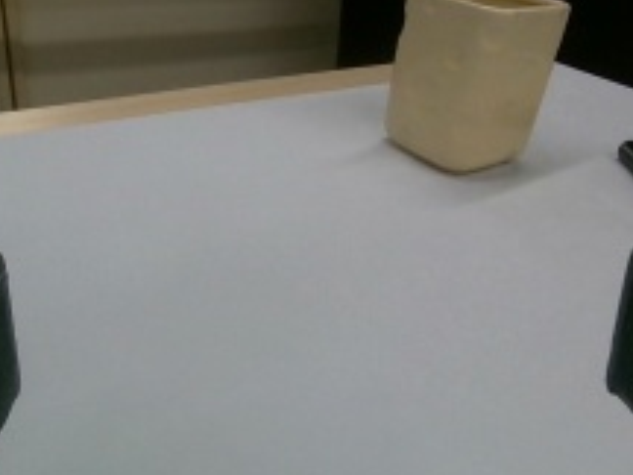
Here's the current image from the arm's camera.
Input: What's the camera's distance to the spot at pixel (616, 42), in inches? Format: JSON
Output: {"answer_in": 43.8}
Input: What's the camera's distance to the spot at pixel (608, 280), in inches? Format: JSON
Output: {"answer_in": 13.7}
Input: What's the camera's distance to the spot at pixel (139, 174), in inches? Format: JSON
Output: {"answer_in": 15.1}
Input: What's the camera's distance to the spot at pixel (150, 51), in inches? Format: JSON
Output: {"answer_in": 64.3}
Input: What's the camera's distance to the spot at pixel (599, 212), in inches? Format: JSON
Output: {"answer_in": 16.4}
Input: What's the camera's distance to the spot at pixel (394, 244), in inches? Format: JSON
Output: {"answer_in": 13.8}
